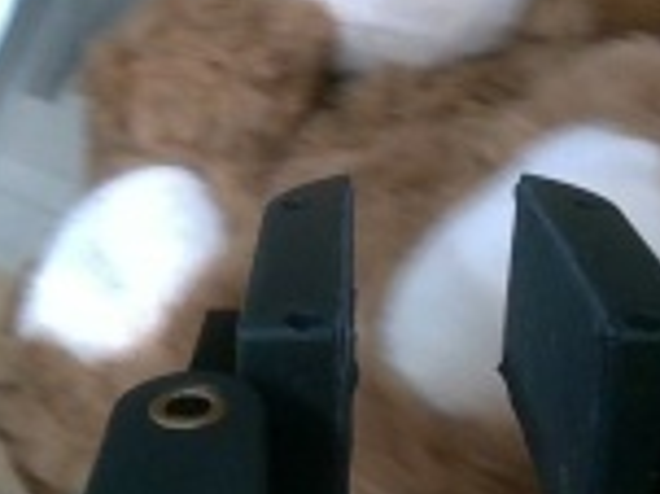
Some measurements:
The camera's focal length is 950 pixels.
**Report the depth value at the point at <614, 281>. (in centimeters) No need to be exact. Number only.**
8

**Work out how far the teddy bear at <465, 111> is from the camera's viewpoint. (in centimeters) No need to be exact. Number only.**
19

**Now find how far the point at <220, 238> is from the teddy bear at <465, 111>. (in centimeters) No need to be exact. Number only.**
6

